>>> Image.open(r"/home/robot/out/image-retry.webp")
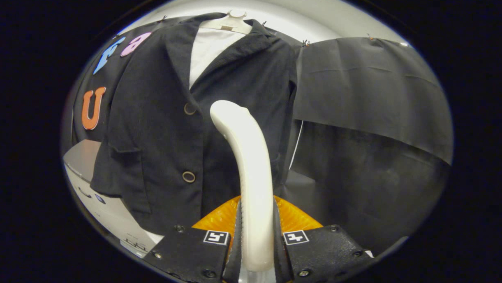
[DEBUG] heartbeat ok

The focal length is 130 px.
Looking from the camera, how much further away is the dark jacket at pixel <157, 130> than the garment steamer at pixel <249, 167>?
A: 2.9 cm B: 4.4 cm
A
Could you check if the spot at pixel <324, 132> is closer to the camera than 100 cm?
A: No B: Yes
B
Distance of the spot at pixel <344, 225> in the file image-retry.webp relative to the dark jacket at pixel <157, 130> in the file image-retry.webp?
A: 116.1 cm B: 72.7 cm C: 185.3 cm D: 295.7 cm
B
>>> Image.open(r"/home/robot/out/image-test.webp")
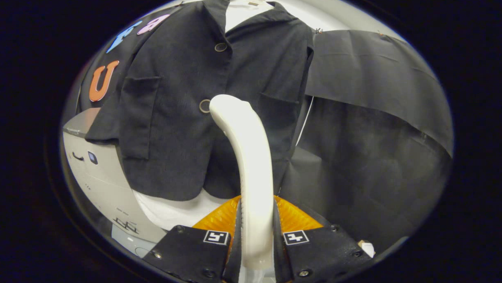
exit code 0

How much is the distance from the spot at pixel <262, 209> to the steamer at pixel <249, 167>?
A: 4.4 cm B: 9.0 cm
A
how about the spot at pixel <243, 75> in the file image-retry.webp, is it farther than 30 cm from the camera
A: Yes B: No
B
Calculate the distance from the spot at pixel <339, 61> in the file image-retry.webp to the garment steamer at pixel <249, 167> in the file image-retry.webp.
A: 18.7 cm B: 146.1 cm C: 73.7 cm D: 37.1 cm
C
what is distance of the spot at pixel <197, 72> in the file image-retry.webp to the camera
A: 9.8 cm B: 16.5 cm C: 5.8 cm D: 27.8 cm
B
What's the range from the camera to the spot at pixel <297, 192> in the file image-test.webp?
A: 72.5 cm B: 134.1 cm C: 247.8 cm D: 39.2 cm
A
